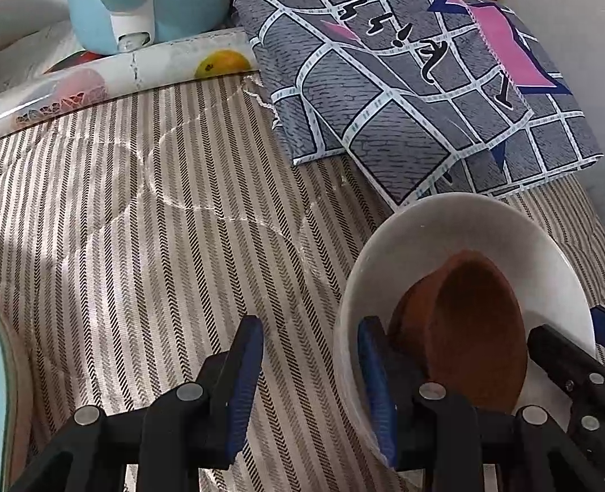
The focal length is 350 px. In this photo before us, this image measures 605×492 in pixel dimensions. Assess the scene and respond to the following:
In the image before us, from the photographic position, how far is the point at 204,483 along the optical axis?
0.404 feet

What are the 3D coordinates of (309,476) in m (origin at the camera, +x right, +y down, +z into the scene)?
(0.002, 0.103, 0.131)

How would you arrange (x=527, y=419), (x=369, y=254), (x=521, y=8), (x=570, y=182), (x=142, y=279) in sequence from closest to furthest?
(x=527, y=419), (x=369, y=254), (x=142, y=279), (x=570, y=182), (x=521, y=8)

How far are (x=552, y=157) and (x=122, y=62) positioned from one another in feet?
1.057

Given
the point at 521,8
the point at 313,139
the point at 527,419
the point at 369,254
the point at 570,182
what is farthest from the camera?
the point at 521,8

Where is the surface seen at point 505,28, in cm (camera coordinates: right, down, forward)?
(17.1, -18.3, 21.5)

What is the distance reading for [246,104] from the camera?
0.219 m

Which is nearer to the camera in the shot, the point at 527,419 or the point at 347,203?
the point at 527,419

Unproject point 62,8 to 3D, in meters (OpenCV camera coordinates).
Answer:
(-0.274, -0.264, 0.253)

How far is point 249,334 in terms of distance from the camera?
0.352ft

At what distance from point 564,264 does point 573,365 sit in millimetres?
46

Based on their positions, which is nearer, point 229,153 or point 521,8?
point 229,153

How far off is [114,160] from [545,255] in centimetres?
23.9

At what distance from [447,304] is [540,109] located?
21.0 centimetres

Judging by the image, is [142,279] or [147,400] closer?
[147,400]

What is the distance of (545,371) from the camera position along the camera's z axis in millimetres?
127

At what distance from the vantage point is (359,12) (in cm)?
19.0

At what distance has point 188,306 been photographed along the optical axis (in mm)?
158

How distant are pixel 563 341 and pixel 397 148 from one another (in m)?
0.114

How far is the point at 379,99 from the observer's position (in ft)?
0.484

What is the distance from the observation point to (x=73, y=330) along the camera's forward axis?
0.143 meters

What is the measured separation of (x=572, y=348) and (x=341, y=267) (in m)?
0.120

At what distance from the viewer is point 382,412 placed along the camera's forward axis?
0.249 feet
